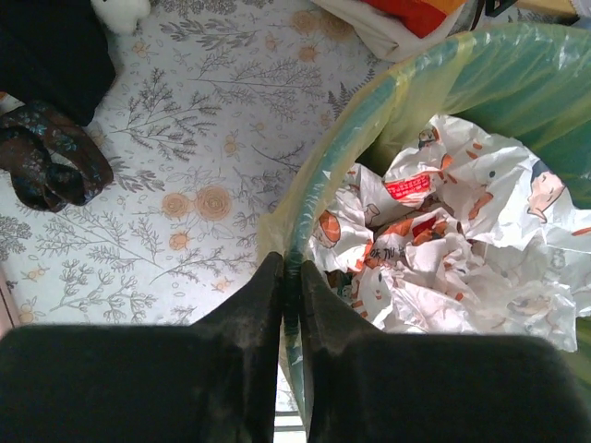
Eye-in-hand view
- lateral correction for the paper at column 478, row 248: Right
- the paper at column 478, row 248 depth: 0.247 metres
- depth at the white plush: 0.355 metres
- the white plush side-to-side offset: 0.178 metres to the left
